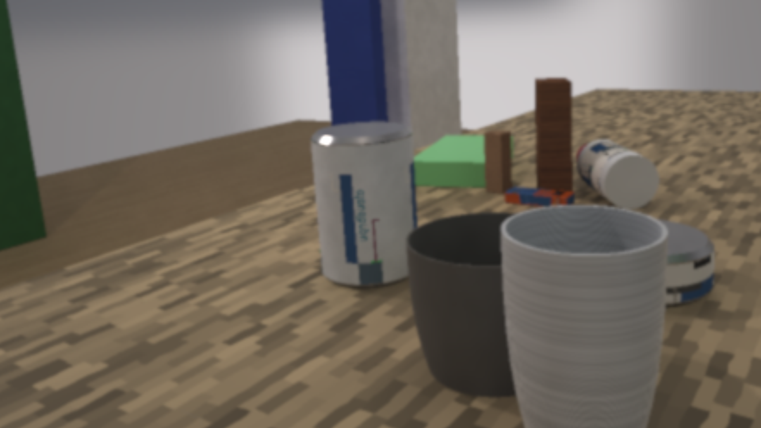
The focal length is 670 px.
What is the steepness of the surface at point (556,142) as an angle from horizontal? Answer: 90 deg
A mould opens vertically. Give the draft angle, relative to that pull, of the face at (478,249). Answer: 2 deg
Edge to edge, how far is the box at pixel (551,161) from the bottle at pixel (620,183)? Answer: 9 millimetres
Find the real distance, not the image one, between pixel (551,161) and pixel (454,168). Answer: 116 millimetres
